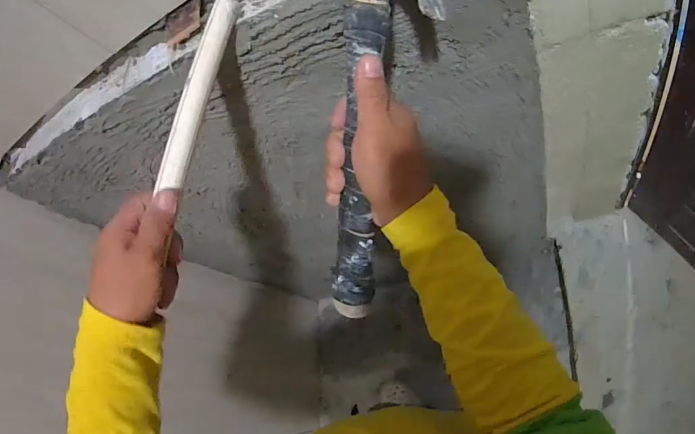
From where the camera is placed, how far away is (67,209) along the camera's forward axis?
686 mm

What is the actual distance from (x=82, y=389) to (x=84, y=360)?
1.07 inches

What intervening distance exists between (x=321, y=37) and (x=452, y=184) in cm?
42.9

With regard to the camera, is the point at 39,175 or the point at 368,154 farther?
the point at 39,175

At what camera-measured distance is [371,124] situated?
0.30 meters

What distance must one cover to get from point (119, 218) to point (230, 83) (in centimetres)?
20.7

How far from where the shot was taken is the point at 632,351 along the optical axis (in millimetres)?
1048

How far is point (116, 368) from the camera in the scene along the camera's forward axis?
271 mm

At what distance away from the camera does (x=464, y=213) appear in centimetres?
88.0

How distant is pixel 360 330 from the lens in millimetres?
1483

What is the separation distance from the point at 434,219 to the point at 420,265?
0.04m

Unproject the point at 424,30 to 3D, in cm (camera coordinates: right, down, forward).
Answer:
(8.1, -18.5, 38.6)

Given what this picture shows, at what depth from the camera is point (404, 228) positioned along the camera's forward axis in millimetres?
317

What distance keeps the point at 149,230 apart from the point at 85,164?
1.201 ft

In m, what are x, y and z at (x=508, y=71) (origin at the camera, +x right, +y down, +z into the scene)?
(0.193, -0.167, 0.446)

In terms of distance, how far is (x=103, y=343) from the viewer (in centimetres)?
26.3

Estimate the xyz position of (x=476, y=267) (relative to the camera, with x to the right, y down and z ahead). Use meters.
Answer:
(0.099, 0.039, 0.311)

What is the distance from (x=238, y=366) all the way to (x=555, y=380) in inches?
40.71

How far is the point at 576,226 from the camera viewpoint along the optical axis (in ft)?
3.96

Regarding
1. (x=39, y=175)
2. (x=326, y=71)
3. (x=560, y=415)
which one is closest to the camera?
(x=560, y=415)

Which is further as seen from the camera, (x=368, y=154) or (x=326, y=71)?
(x=326, y=71)

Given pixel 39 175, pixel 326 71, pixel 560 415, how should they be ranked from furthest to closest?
pixel 39 175 > pixel 326 71 > pixel 560 415

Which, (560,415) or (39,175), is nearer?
(560,415)
